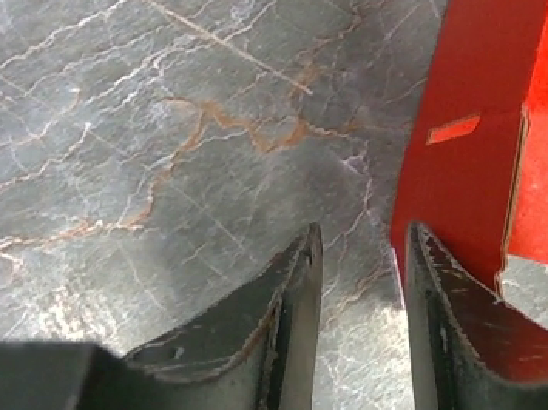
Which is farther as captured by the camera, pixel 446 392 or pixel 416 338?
pixel 416 338

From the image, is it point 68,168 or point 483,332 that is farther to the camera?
point 68,168

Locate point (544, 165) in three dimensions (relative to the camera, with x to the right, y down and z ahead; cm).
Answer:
(5.1, -0.7, 10.8)

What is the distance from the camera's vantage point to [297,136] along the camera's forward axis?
17.7 cm

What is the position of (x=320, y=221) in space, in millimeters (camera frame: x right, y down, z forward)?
(14, 5, 179)

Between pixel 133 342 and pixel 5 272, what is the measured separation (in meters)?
0.037

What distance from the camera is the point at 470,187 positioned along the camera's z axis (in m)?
0.129

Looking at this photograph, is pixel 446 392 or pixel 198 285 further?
pixel 198 285

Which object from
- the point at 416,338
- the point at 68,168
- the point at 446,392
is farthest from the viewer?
the point at 68,168

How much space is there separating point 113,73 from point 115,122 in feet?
0.044

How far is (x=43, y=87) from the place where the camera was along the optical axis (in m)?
0.168

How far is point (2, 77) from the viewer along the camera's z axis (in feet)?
0.548

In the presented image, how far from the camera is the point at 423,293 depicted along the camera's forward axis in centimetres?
10.3

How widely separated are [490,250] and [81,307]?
0.358 feet

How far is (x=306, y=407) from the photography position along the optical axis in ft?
0.386

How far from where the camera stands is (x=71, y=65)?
6.66 inches

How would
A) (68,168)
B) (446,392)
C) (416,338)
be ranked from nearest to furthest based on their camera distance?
(446,392)
(416,338)
(68,168)

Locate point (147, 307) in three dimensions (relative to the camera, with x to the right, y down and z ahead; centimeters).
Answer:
(-3.3, 2.7, 17.3)

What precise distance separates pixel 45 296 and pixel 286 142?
0.247ft

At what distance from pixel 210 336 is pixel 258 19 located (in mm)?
115

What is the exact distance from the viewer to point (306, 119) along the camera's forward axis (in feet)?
0.583

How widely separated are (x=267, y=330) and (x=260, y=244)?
8.9cm

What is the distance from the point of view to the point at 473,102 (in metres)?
0.136
